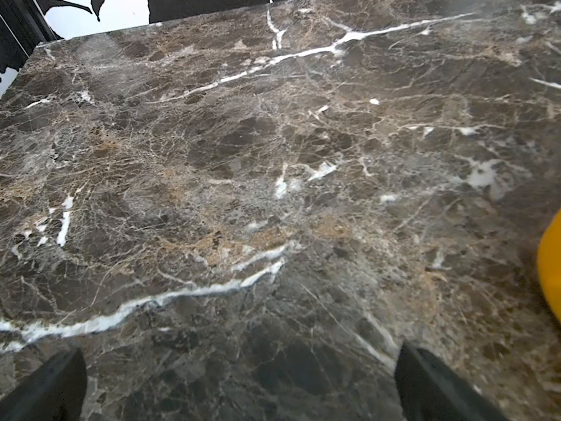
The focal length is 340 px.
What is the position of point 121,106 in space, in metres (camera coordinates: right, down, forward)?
(-0.143, -0.087, 0.277)

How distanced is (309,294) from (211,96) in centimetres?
17.5

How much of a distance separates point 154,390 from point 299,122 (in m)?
0.18

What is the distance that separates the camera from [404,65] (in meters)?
0.27

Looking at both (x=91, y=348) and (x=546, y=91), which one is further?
(x=546, y=91)

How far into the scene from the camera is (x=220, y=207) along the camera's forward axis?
21.2 centimetres

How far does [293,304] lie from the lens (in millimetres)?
178

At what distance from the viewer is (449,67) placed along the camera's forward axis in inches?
10.46

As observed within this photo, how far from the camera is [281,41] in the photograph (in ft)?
1.01

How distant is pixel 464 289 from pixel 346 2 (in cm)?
28.0

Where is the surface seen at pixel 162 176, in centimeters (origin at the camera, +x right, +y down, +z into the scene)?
(-8.5, -2.3, 23.0)

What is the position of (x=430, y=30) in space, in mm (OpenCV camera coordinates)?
(126, -146, 294)

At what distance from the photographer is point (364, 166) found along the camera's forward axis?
0.22 metres

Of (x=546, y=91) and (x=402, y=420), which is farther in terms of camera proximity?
(x=546, y=91)

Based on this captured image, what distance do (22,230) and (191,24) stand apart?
0.26m

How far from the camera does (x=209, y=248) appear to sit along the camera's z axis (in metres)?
0.20

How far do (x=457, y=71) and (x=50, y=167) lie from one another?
32.1 centimetres

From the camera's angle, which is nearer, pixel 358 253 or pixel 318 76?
pixel 358 253

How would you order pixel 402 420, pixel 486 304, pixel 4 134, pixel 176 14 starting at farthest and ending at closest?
pixel 176 14
pixel 4 134
pixel 486 304
pixel 402 420

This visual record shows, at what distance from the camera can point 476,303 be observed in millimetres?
174

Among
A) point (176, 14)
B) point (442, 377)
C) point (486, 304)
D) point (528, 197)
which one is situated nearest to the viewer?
point (442, 377)

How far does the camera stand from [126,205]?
21.8 centimetres

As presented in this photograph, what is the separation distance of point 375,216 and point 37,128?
0.29 m
